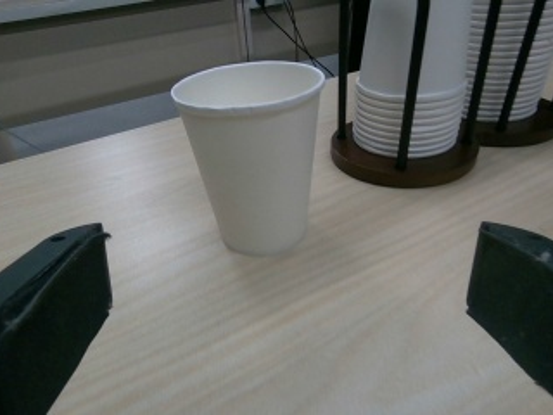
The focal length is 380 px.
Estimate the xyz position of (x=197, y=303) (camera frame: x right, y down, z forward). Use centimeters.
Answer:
(-3.9, 4.7, 18.2)

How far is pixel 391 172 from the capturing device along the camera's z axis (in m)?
0.26

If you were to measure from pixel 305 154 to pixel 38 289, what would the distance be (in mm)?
141

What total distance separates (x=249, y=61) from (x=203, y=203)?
148.8 centimetres

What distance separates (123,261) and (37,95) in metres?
1.47

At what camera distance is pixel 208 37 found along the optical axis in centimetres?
150.8

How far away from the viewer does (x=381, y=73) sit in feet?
0.81

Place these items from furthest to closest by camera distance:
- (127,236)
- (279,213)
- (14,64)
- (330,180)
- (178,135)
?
(14,64) > (178,135) > (330,180) > (127,236) > (279,213)

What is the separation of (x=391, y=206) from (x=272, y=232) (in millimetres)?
86

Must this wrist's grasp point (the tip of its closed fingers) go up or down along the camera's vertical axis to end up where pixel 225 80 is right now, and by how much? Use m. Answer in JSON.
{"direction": "up", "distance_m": 0.078}

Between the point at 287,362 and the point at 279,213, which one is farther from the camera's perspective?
the point at 279,213

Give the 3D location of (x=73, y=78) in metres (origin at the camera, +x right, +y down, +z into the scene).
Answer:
(-0.771, -0.489, 1.375)

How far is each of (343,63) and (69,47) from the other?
1402mm

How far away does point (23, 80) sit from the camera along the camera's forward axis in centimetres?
130.4

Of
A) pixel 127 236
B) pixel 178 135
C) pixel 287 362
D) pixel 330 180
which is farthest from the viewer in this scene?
pixel 178 135

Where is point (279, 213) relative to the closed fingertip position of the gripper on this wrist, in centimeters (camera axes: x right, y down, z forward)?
(-0.4, -0.3, 8.5)

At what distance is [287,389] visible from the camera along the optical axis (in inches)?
5.67

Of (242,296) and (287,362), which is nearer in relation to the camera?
(287,362)

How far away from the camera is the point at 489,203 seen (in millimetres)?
239

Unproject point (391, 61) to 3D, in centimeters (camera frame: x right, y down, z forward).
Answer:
(7.3, -9.3, 24.0)

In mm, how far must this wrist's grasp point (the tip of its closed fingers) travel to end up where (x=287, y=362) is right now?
71

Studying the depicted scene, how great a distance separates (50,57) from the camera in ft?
4.29

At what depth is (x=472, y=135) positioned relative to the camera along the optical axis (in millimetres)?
277

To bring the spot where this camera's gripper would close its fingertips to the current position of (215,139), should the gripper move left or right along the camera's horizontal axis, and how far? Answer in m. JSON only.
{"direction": "left", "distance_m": 0.033}

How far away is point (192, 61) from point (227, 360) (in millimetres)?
1566

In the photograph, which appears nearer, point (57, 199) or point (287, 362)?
point (287, 362)

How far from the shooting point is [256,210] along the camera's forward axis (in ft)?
0.63
